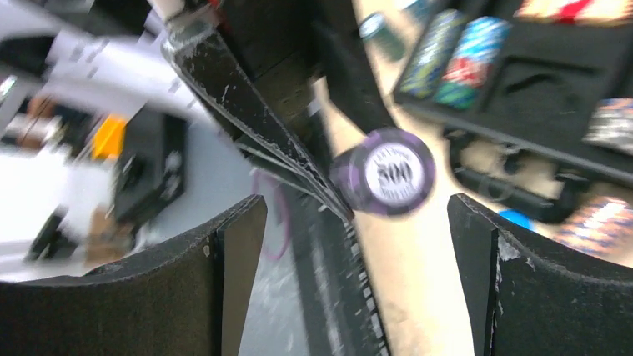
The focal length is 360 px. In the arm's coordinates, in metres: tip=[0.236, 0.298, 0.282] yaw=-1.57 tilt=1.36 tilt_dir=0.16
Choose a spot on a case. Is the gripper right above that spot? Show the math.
Case: pixel (565, 66)
Going straight down, the gripper lands at: (375, 206)
Offset right in the image ~ 0.079 m
Offset up in the image ~ 0.167 m
Image right, in the arm's axes = (cos(yaw), sin(yaw)) = (cos(-1.57), sin(-1.57)) = (0.001, -1.000)
Image up, in the arm's axes = (-sin(yaw), cos(yaw)) = (1.000, 0.001)
Move = offset right * image right + offset up * image up = 0.079 * (0.001, -1.000) + 0.167 * (1.000, 0.001) = (0.167, -0.079) m
Target = tip + move = (0.236, 0.298) + (0.167, -0.079) = (0.403, 0.219) m
Distance to move = sqrt(0.167**2 + (-0.079)**2) = 0.185 m
Lined up (within 0.02 m)? 0.185 >= 0.02, so no
